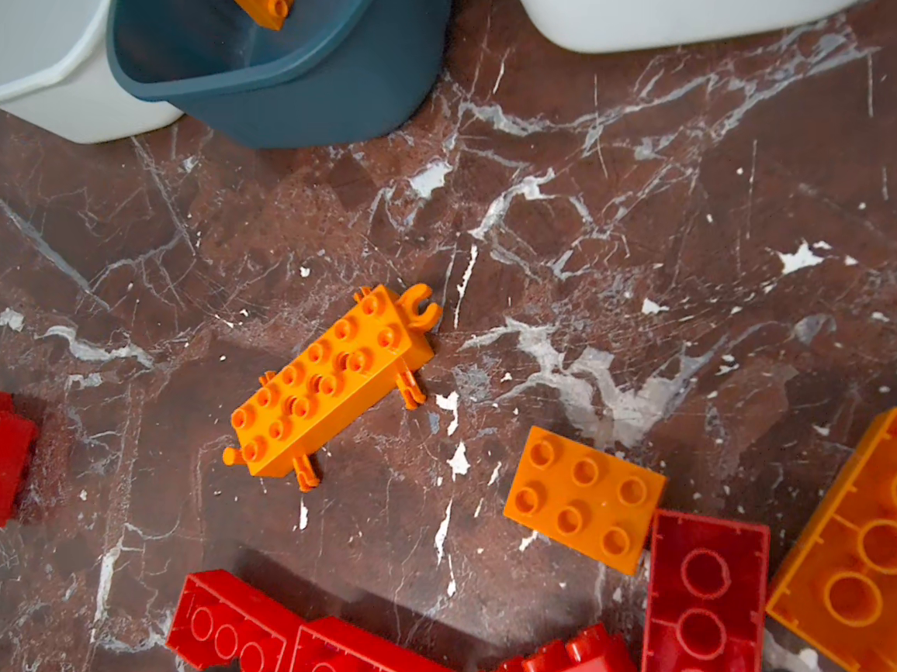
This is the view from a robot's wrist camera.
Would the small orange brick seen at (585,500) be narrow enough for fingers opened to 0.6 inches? No
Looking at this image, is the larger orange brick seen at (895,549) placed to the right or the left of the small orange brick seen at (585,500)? Right
